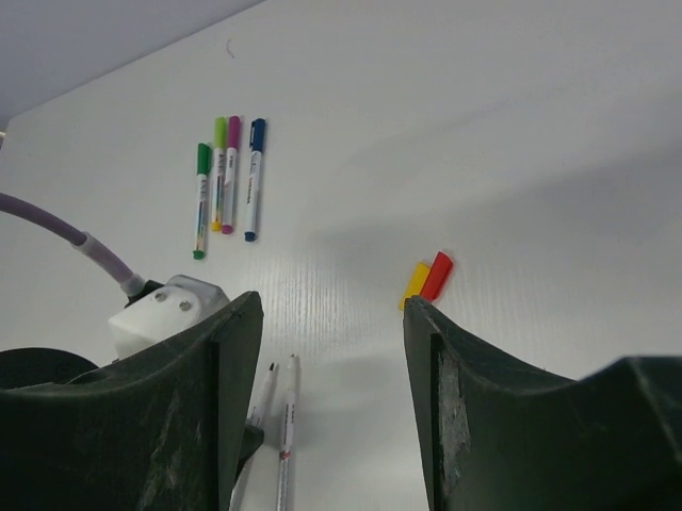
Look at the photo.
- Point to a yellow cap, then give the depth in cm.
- (416, 283), 32.9 centimetres
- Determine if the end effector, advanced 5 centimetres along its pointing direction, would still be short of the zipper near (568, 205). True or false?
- No zipper in view, so I can't say.
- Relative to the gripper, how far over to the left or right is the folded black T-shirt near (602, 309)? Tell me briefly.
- No folded black T-shirt in view, so I can't say.
